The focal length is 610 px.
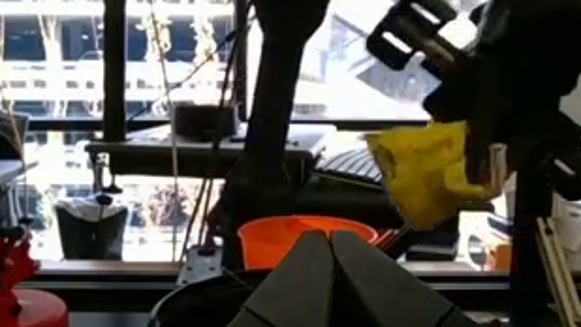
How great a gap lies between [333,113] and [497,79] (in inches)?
119.50

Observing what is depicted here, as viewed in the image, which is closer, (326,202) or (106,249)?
(326,202)

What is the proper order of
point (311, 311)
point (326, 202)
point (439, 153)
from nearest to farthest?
point (311, 311) < point (439, 153) < point (326, 202)

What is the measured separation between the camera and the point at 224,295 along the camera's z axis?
0.420 meters

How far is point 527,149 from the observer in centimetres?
37.0

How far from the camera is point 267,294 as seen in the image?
8.0cm

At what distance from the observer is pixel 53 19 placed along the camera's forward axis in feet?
10.752

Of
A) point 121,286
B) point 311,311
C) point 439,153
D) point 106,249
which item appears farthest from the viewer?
point 106,249

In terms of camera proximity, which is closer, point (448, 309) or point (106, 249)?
point (448, 309)

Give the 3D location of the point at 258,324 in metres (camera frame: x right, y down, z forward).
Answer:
(-0.004, 0.019, 0.071)

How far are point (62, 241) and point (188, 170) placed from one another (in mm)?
2306

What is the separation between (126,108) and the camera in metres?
1.272

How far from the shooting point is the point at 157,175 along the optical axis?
116.5 centimetres

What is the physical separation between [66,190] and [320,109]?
1.471 m

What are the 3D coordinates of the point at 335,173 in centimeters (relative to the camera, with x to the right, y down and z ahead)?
(8.4, 1.9, 117.8)

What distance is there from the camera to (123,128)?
49.41 inches

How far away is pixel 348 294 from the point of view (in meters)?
0.082

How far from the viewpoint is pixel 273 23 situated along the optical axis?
0.673 m

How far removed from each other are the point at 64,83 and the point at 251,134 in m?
2.865

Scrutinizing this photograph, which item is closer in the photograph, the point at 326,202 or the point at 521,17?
the point at 521,17

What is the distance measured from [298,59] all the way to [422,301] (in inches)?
24.76

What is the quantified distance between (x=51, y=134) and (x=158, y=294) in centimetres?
281.2

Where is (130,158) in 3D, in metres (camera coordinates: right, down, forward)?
(-0.314, -0.009, 1.175)
